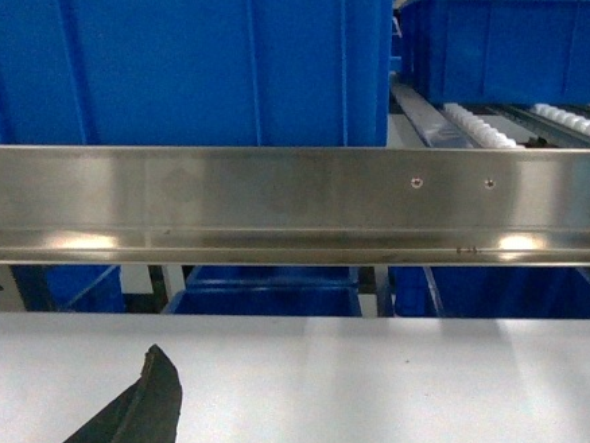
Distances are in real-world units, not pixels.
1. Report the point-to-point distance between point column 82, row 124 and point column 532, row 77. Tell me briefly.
Roughly 729mm.
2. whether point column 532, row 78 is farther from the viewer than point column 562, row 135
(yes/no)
yes
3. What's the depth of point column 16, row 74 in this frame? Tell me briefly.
Looks like 447mm.
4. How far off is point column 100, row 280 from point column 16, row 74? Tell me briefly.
Around 1042mm.
